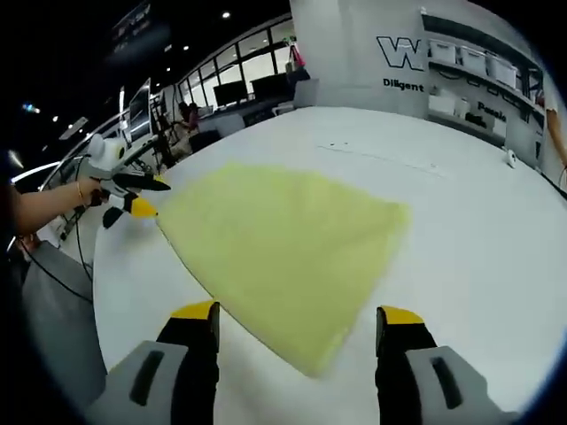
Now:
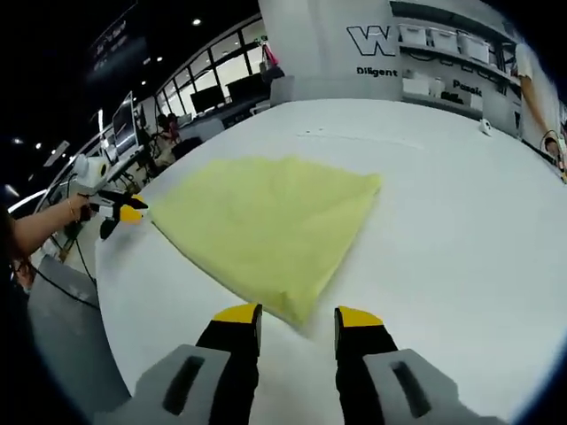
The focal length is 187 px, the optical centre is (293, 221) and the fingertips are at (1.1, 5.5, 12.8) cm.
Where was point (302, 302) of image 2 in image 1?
[319, 350]
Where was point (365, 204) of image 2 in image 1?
[391, 238]
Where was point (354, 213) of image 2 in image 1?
[380, 247]
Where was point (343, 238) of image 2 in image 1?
[367, 276]
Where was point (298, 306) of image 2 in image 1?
[314, 357]
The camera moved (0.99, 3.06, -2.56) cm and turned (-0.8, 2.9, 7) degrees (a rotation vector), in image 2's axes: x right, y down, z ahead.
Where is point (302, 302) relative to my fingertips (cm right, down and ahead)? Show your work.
Match in image 1: (319, 350)
Lens distortion: too large to triangulate
Depth ≈ 13.4 cm
Right of the camera ≈ 0.7 cm
Down from the camera ≈ 6.2 cm
From the fingertips = (right, down, depth) - fingertips = (0.7, 6.2, 13.4) - (1.1, 5.5, 12.8) = (-0.4, 0.7, 0.6) cm
Between the fingers? maybe
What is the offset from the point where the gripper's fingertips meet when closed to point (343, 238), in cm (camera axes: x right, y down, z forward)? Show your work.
Match in image 1: (367, 276)
Lens distortion: too large to triangulate
Depth ≈ 17.1 cm
Right of the camera = (x - centre x) * depth / focal length = (343 - 293) * 17.1 / 187 = 4.6 cm
Down from the camera = (y - centre y) * depth / focal length = (238 - 221) * 17.1 / 187 = 1.6 cm
From the fingertips = (right, down, depth) - fingertips = (4.6, 1.6, 17.1) - (1.1, 5.5, 12.8) = (3.5, -3.9, 4.3) cm
Between the fingers? no
